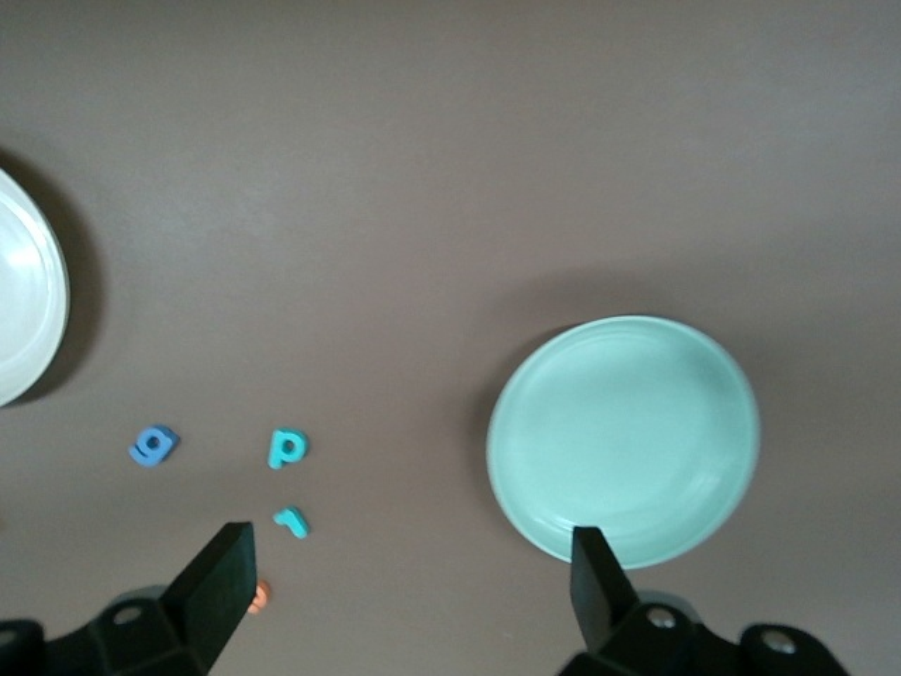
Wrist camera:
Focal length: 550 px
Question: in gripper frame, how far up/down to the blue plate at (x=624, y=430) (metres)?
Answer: 0.039 metres down.

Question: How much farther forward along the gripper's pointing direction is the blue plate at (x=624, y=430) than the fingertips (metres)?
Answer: 0.252 metres.

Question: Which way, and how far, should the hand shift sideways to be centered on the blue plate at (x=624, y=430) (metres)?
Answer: 0.145 metres right.

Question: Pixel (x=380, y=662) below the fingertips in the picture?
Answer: Yes.

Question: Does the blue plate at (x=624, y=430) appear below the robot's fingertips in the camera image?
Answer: No.

